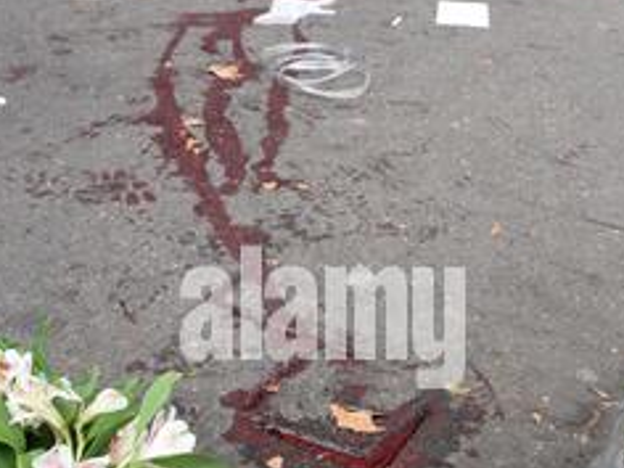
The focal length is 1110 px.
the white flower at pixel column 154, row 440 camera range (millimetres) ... 706
